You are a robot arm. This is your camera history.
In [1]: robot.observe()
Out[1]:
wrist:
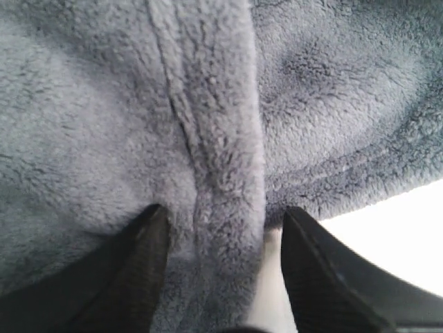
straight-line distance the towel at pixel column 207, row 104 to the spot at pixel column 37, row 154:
4.9 cm
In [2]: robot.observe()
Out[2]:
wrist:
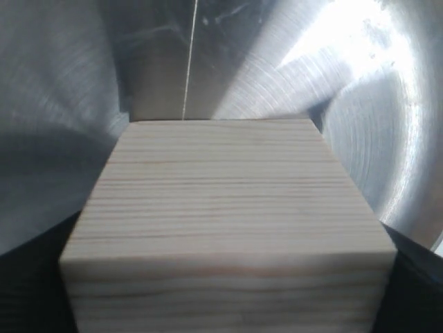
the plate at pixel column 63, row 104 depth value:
13.7 cm
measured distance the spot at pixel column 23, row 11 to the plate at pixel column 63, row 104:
3.5 cm
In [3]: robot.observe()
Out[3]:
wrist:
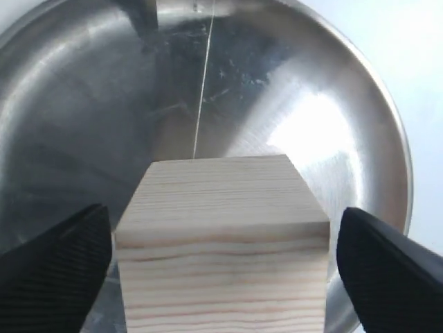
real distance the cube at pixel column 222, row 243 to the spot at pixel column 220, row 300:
2.1 cm
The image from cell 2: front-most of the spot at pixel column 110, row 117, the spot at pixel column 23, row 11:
the spot at pixel column 23, row 11
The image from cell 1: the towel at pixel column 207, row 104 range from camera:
8.7 cm
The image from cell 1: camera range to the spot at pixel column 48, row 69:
9.5 cm
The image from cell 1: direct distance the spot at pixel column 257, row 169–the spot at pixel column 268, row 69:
3.5 cm
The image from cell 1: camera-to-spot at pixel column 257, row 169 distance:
9.5 cm
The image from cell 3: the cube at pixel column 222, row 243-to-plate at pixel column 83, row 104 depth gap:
7.3 cm
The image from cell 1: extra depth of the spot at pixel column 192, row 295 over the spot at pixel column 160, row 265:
3.2 cm
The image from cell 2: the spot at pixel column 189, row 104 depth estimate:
14.2 cm
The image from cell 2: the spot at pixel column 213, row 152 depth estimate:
11.0 cm
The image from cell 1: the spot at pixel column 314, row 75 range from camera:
11.0 cm
